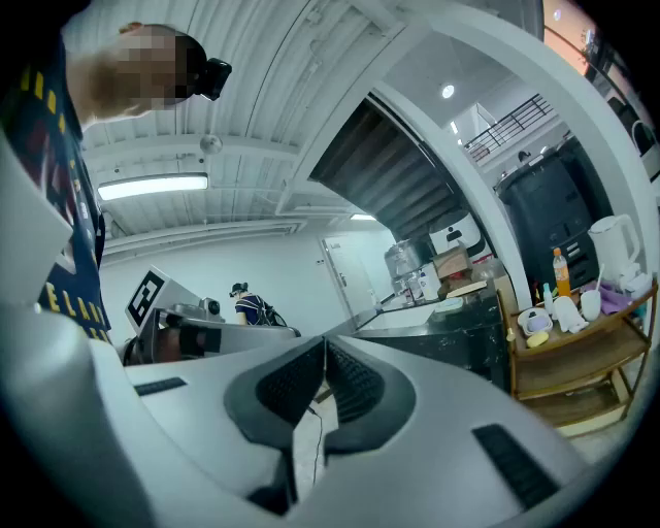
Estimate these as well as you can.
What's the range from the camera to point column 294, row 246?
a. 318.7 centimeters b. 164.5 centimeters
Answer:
a. 318.7 centimeters
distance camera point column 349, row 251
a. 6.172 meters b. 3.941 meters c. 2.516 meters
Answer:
b. 3.941 meters
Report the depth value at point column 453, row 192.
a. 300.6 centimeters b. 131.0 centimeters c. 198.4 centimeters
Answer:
c. 198.4 centimeters
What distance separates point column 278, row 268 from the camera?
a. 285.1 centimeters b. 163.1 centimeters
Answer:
a. 285.1 centimeters
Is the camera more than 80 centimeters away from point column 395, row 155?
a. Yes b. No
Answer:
a. Yes
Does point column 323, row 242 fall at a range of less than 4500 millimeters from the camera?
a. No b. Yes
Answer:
b. Yes
